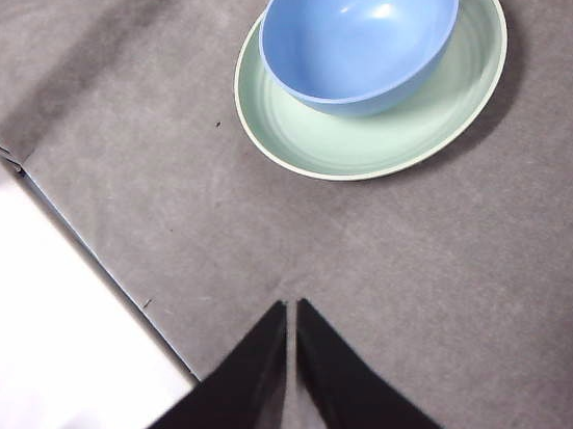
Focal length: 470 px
**Question:** Which is the closer of the two, point (315, 417) or point (290, 236)? Reply in plain English.
**Answer:** Of point (315, 417) and point (290, 236), the camera is closer to point (315, 417).

**Question:** Which is the closer of the two, point (88, 349) or point (390, 320)? Reply in plain English.
**Answer:** Of point (88, 349) and point (390, 320), the camera is closer to point (390, 320).

**Question:** Which is the closer of the two, point (162, 184) or point (322, 280)? Reply in plain English.
**Answer:** Of point (162, 184) and point (322, 280), the camera is closer to point (322, 280).

**Question:** Guess how far point (219, 273) is from the lens. Reply in plain English.
**Answer:** From the lens, point (219, 273) is about 13.8 inches away.

**Question:** Point (390, 320) is how far from point (290, 236)? Reply in plain English.
**Answer:** The Euclidean distance from point (290, 236) to point (390, 320) measures 3.6 inches.

**Question:** Quick check: how far is point (219, 273) from point (322, 280)? Reply in plain English.
**Answer:** The estimated distance from point (322, 280) to point (219, 273) is 3.2 inches.

